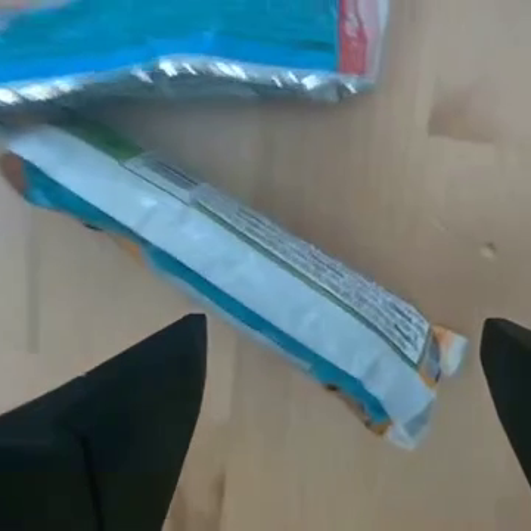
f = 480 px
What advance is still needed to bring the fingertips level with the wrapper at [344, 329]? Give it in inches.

0.4 inches

